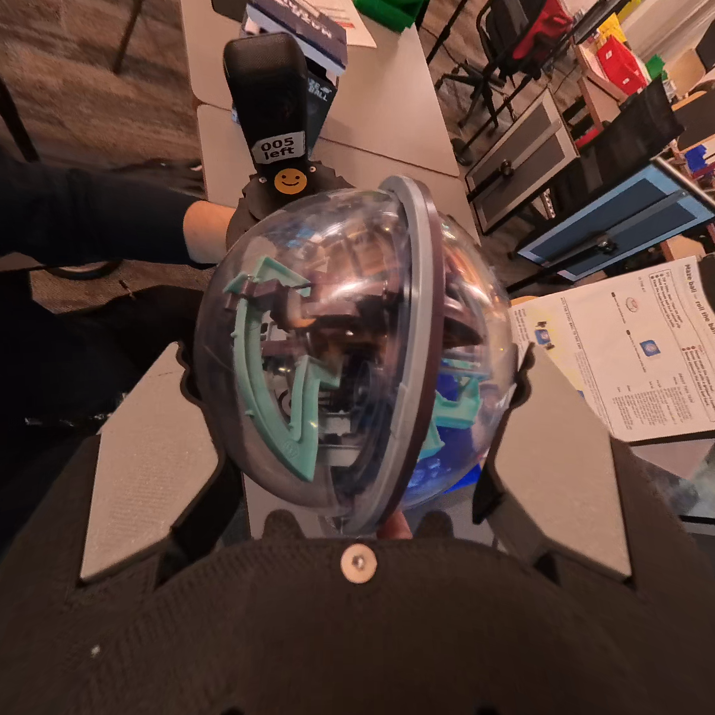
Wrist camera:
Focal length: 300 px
Pick the nearer of the surface at (155, 495) and the surface at (207, 308).
surface at (155, 495)
How far away does the surface at (306, 241) sit from the point where this was shot in millimeters? Digits only.
114
What depth would a depth sensor at the camera report for the surface at (600, 35) in millimeters? Digits only.
2248
Tell me if the surface at (466, 401) is nearer to the camera than 51 mm. Answer yes or no.
No.
